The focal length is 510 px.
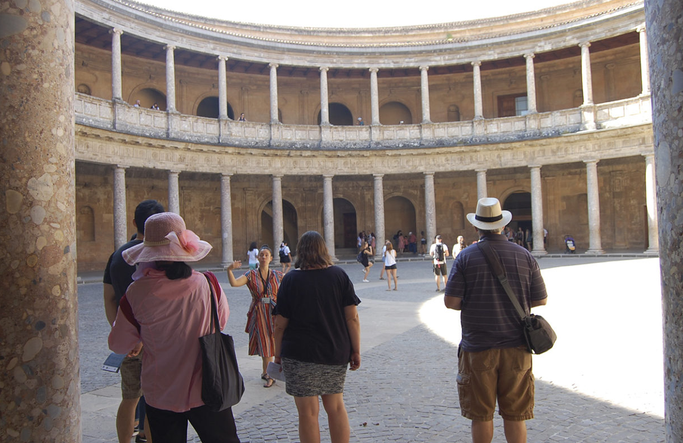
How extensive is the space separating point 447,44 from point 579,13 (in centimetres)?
741

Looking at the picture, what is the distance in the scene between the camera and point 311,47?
2358cm

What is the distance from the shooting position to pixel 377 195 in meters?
24.1

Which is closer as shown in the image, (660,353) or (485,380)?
(485,380)

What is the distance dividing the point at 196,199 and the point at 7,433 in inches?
922

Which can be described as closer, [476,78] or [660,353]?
[660,353]

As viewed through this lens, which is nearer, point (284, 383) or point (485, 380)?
point (485, 380)

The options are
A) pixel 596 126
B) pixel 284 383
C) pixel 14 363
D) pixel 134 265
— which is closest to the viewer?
pixel 14 363

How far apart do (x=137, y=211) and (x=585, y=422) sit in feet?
13.1

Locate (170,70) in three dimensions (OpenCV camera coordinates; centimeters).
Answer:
(-693, -612, 2056)

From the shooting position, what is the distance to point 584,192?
25542 mm

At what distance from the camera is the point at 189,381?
276 centimetres

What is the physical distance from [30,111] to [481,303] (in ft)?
8.97

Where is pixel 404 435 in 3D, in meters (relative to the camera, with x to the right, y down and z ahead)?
(0.52, 1.75, 4.16)

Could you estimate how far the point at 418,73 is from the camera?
2636 centimetres

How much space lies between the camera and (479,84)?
78.9 feet

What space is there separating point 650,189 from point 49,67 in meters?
22.3

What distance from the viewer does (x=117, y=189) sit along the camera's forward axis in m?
18.5

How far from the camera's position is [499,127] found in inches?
931

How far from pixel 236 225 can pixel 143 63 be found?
8585 millimetres

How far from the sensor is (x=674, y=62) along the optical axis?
6.74 feet

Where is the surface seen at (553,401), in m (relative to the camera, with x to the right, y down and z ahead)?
(2.02, 1.71, 4.82)

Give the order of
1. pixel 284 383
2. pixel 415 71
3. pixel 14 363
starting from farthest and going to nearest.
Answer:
pixel 415 71, pixel 284 383, pixel 14 363
